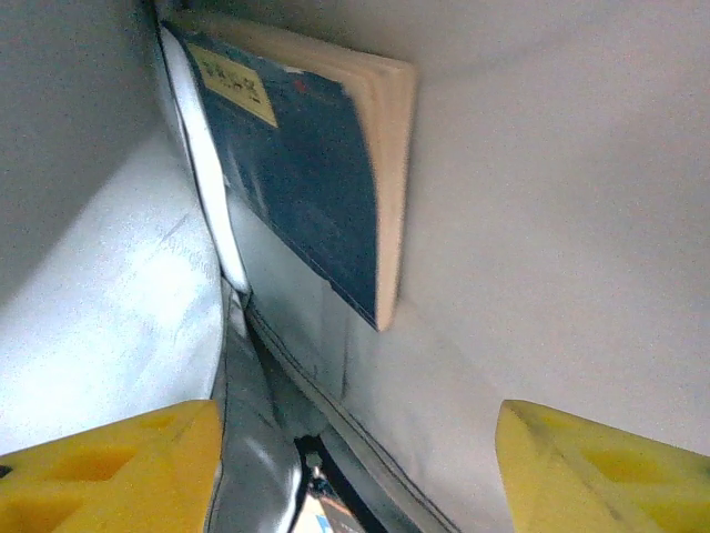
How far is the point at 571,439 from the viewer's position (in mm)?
72

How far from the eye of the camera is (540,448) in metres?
0.073

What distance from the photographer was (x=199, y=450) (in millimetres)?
83

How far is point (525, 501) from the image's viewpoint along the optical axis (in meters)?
0.080

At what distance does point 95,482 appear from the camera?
0.198 ft

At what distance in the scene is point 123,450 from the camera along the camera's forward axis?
7.1 centimetres

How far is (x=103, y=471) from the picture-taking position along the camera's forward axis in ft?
0.240

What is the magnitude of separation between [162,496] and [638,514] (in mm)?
68

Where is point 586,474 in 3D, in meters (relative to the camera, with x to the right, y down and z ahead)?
(0.034, 0.030, 0.062)

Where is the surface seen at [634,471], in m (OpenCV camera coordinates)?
(0.046, 0.034, 0.071)

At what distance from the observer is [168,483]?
70 mm
